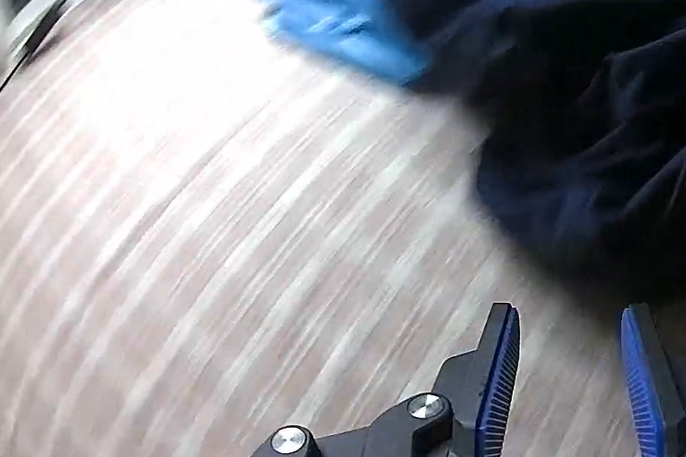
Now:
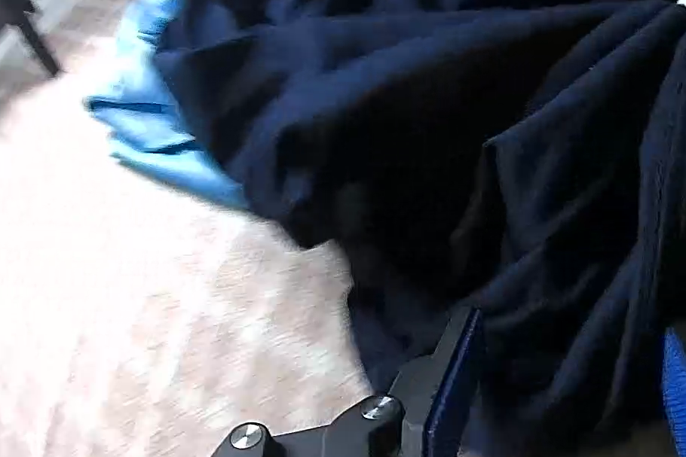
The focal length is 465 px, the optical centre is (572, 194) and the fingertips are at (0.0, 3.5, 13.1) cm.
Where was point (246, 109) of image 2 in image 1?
out of view
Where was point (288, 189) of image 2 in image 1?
[494, 47]
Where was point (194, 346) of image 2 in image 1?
[328, 177]
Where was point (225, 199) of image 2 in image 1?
[388, 72]
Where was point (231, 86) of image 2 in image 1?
out of view
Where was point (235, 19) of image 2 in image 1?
out of view
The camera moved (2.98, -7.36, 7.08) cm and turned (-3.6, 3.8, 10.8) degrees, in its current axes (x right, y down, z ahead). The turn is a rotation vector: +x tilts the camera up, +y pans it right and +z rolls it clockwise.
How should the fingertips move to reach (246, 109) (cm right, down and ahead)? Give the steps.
In image 1: out of view, so can't triangulate
Depth by eye ≈ 15.3 cm
Right of the camera ≈ -13.3 cm
Down from the camera ≈ -3.5 cm
From the fingertips = (right, down, depth) − fingertips = (-13.3, -3.5, 15.3) − (0.0, 3.5, 13.1) = (-13.3, -7.0, 2.2) cm
Between the fingers? no
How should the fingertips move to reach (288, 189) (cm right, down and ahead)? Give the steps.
In image 1: (494, 47)
Lens distortion: significant, but it mostly cancels in the depth
With the camera's turn undone = (494, 47) rotated by (3.6, -3.8, -10.8) degrees = (430, 33)
Shift in y = 33 − 189 = -156 px
Pixels from centre = 33 − 194 = -161 px
Depth = (focal length × move down − pixels from centre × move ahead) / shift = (465 × (-7.36) − (-161) × 7.08) / (-156) = (-3422.4 − (-1139.88)) / (-156) = -2282.52 / (-156) = 14.6 cm
Right of the camera ≈ -10.3 cm
Down from the camera ≈ -0.2 cm
From the fingertips = (right, down, depth) − fingertips = (-10.3, -0.2, 14.6) − (0.0, 3.5, 13.1) = (-10.3, -3.7, 1.5) cm
Between the fingers? no
